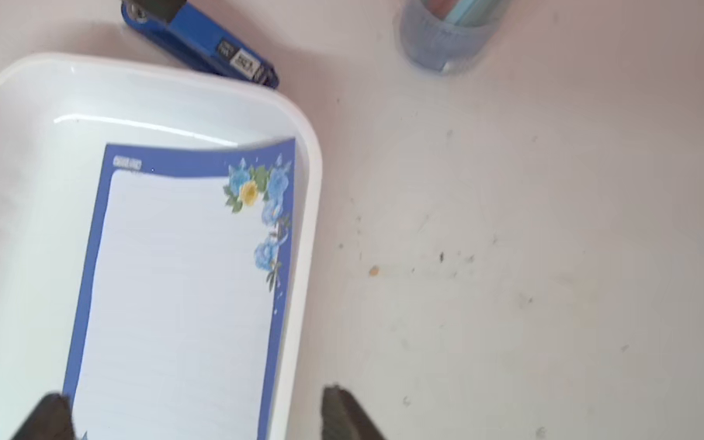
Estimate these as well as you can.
Measured in 3D, the distance from the spot at x=685, y=268 to the spot at x=43, y=88 is 455 millimetres.
Measured in 3D, the distance from the spot at x=220, y=252 to the spot at x=539, y=420 is 222 millimetres.
Measured in 3D, the distance from the spot at x=536, y=289 to the spot at x=224, y=242 is 211 millimetres.
The spot at x=685, y=268 has a depth from the camera of 418 millimetres.
